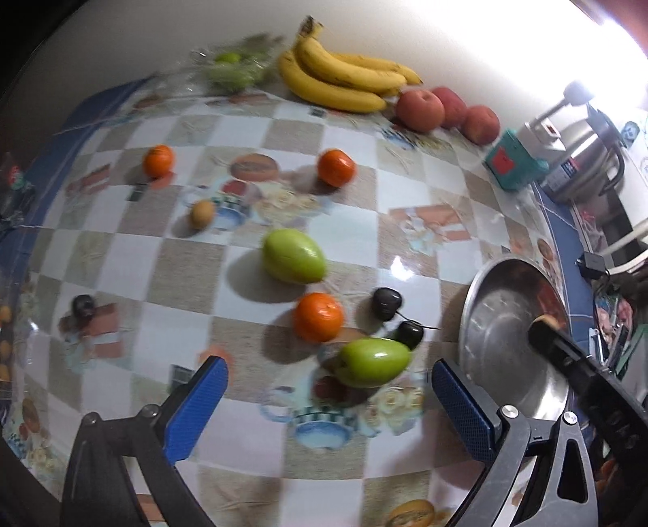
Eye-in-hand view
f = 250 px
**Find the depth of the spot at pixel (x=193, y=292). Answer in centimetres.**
Roughly 18.1cm from the viewpoint.

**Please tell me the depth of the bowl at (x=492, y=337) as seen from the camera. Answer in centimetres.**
Approximately 22.1cm.

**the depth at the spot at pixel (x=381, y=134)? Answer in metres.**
Its depth is about 0.281m.

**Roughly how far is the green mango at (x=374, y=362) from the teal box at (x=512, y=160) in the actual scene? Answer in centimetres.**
It comes to 36.8cm.

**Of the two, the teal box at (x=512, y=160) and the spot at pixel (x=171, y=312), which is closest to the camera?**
It's the spot at pixel (x=171, y=312).

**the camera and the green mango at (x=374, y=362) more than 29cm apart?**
no

